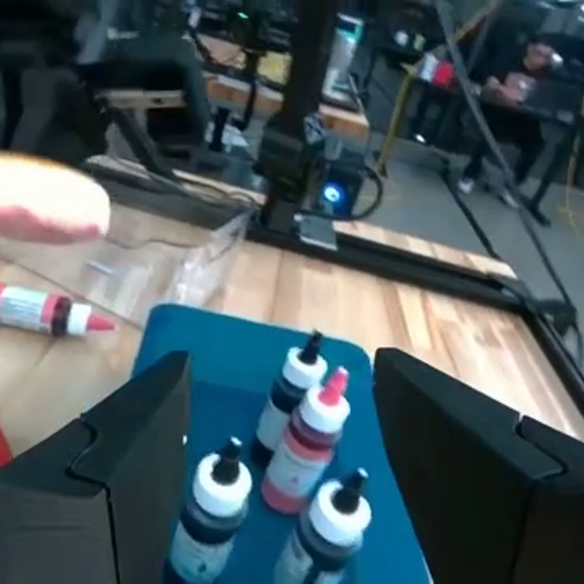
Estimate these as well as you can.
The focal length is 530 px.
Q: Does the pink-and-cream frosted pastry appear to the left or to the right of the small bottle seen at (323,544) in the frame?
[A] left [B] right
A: [A]
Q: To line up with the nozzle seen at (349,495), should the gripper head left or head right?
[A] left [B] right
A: [B]
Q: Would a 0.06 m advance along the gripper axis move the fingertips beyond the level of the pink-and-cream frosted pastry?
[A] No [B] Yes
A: [A]
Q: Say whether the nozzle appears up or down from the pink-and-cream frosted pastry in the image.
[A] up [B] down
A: [B]
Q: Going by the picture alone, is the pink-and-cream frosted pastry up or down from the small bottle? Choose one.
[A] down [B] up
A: [B]
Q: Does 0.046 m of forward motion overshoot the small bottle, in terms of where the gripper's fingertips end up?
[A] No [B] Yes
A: [A]
